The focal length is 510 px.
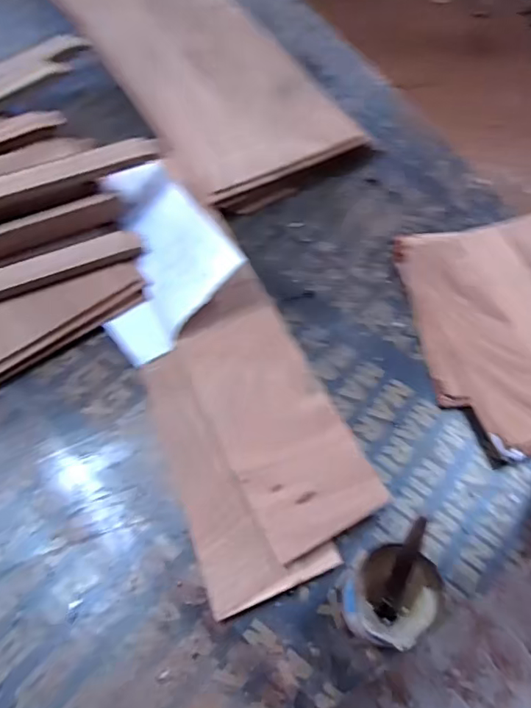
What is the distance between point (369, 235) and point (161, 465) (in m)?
0.47

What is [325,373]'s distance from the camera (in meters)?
0.70

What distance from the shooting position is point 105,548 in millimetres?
591

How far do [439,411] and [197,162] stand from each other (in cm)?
55.7

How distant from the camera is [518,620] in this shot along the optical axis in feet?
3.86

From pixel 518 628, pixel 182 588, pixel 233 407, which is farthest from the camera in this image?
pixel 518 628

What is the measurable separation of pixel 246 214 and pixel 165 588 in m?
0.55

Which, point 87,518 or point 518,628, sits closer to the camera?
point 87,518

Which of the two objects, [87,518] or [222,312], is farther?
[222,312]

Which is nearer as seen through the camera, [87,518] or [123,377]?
[87,518]

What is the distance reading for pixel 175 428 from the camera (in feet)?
2.13

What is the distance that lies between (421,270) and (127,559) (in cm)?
52.3

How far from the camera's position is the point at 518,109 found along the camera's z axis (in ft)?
6.74

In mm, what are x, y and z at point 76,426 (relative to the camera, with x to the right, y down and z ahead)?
(-229, 87, 677)

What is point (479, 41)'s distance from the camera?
6.472 feet

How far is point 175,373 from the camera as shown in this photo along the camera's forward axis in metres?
0.68

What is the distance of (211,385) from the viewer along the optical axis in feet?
2.18

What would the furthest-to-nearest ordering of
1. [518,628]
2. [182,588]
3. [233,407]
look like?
[518,628] → [233,407] → [182,588]

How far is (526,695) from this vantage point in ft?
3.63

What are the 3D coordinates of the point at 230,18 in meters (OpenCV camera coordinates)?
(-0.065, -0.674, 1.028)

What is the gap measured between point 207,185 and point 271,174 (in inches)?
4.16

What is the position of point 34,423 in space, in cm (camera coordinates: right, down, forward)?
(-28.0, 8.3, 68.2)

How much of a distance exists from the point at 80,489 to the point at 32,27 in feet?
3.25
